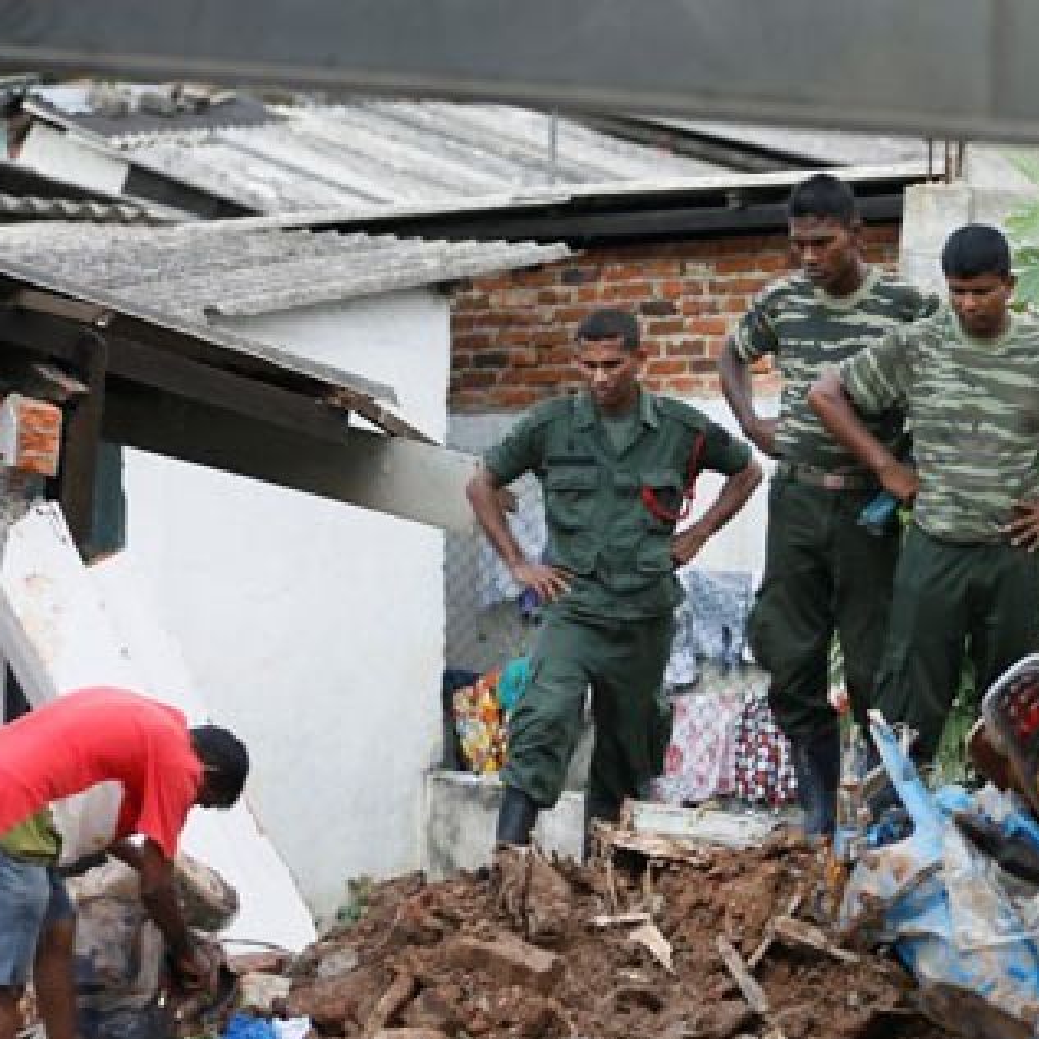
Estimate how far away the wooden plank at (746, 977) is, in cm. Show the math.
Edge pixels: (718, 936), (767, 1017)
Physical size ~ 27.8 cm
Size in pixels = sqrt((767 - 718)**2 + (1017 - 936)**2) = 95 px
Focal length ~ 2720 px
Depth = focal length * physical size / size in pixels = 2720 * 27.8 / 95 = 796.0 cm
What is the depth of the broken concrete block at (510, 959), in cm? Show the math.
Edge pixels: (452, 941), (559, 981)
Physical size ~ 33.8 cm
Size in pixels = sqrt((559 - 452)**2 + (981 - 941)**2) = 114 px
Depth = focal length * physical size / size in pixels = 2720 * 33.8 / 114 = 806.5 cm
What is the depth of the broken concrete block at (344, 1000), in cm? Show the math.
Edge pixels: (288, 1002), (388, 983)
Physical size ~ 30.6 cm
Size in pixels = sqrt((388 - 288)**2 + (1002 - 983)**2) = 102 px
Depth = focal length * physical size / size in pixels = 2720 * 30.6 / 102 = 816.0 cm
